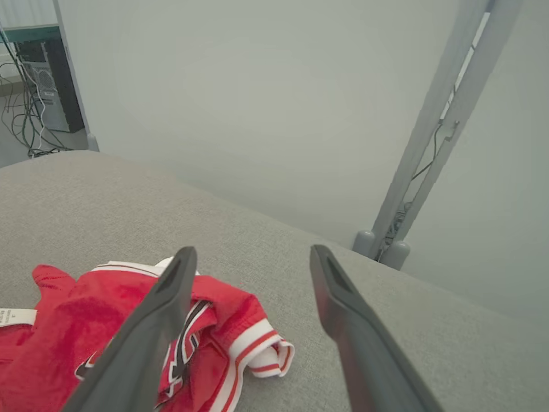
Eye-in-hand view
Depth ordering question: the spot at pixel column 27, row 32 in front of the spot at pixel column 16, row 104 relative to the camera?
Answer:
Yes
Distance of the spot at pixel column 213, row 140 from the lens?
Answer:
0.736 meters
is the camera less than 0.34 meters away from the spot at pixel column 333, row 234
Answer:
No
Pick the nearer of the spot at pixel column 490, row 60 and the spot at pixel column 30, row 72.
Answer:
The spot at pixel column 490, row 60
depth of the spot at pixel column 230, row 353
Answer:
0.173 meters
